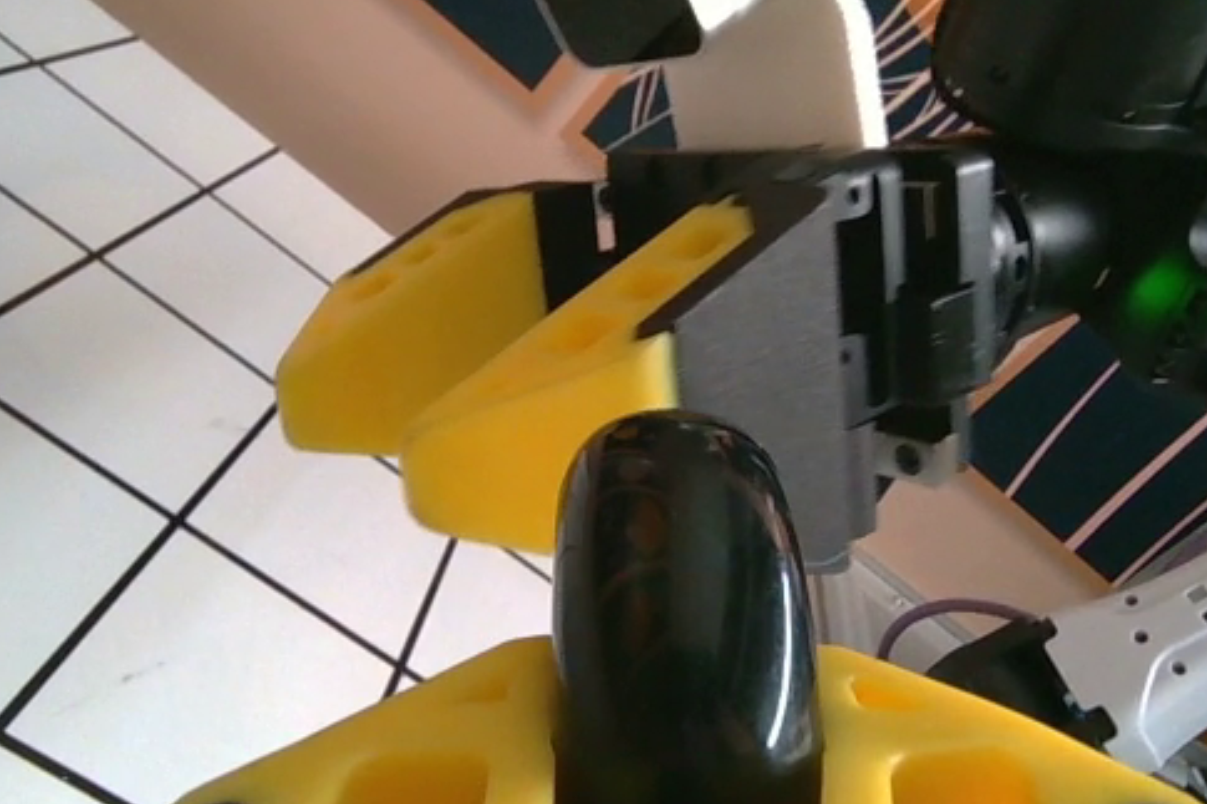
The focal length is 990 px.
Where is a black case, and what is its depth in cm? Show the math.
Position in the image: (680, 685)
Edge pixels: (558, 672), (815, 669)
Size in the image = √((815 − 558)² + (672 − 669)²) = 257 px
Actual size ≈ 1.8 cm
Distance from the camera = focal length × actual size / size in the image = 990 × 1.8 / 257 = 6.9 cm
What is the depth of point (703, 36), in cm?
17.2
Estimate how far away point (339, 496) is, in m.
0.42
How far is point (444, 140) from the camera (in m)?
0.67
